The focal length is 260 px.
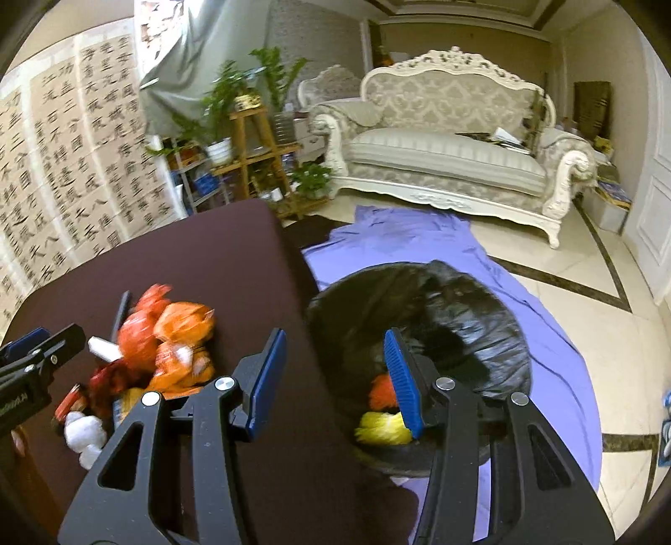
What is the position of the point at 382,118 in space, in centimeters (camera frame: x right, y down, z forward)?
(36.9, -124.1, 181.9)

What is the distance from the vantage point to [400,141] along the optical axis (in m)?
1.380

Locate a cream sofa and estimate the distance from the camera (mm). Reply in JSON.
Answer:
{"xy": [453, 154], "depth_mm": 1236}

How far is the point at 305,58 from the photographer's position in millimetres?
1260

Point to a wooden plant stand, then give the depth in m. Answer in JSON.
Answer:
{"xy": [260, 142], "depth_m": 1.385}

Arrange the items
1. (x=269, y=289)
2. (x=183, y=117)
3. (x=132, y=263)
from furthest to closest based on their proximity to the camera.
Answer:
(x=183, y=117) → (x=132, y=263) → (x=269, y=289)

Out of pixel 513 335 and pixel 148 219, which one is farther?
pixel 148 219

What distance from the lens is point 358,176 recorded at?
1646 millimetres

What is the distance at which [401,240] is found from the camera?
1.354m

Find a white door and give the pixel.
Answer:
(659, 167)

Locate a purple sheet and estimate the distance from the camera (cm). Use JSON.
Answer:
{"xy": [419, 243], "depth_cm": 131.1}

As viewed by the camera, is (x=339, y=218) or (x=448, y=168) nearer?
(x=448, y=168)

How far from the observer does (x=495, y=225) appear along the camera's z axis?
139.4cm

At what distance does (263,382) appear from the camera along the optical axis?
0.080 m

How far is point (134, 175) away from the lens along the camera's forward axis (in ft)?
2.878

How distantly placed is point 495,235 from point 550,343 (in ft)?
2.527

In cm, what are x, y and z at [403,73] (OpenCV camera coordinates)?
(55.4, -164.4, 163.1)

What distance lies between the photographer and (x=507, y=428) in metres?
0.055

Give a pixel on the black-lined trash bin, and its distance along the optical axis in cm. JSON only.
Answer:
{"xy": [474, 318], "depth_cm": 30.0}

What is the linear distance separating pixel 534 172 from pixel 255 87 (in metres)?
1.608

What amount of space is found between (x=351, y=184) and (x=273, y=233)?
4.851 ft

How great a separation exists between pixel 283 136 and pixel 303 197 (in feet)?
1.380
